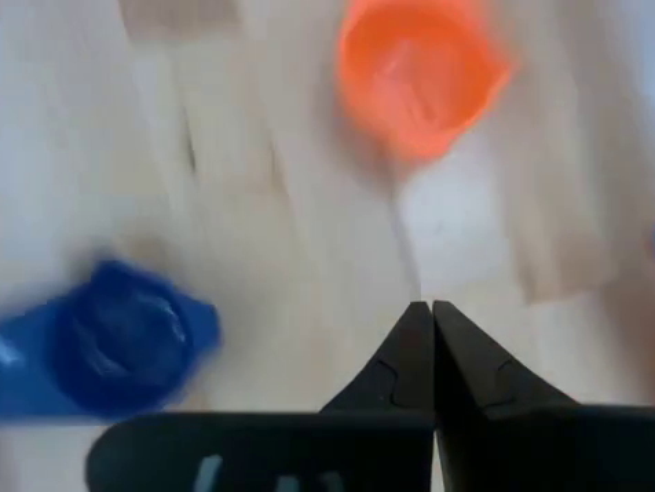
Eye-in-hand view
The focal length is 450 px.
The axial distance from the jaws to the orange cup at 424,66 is 3.9 inches.
